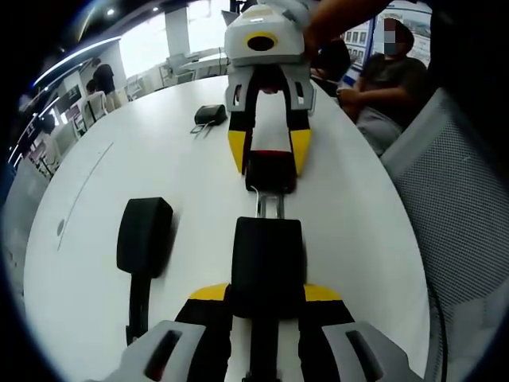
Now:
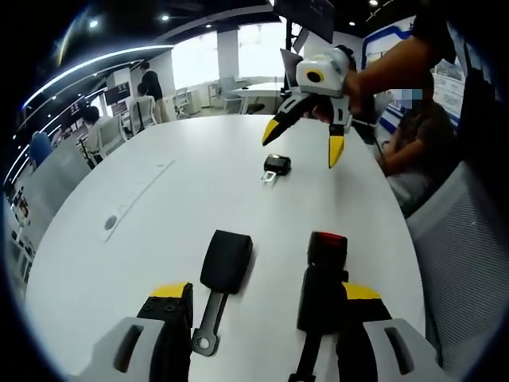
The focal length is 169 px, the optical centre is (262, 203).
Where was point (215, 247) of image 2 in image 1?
[127, 222]
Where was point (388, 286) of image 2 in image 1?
[371, 240]
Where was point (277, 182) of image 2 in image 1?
[209, 133]
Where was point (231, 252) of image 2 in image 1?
[141, 222]
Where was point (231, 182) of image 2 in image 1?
[160, 146]
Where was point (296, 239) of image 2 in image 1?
[229, 192]
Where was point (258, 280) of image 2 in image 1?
[182, 254]
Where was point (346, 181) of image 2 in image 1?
hidden
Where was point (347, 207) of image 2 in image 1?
hidden
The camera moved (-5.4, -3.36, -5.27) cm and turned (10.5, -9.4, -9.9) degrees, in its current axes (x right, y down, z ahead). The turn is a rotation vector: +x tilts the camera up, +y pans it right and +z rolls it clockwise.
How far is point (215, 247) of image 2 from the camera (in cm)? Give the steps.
Same point in image 1: (127, 222)
Lens distortion: too large to triangulate
Depth by eye ≈ 19.1 cm
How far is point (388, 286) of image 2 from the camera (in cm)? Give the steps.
Same point in image 1: (371, 240)
Lens distortion: too large to triangulate
Depth by eye ≈ 16.3 cm
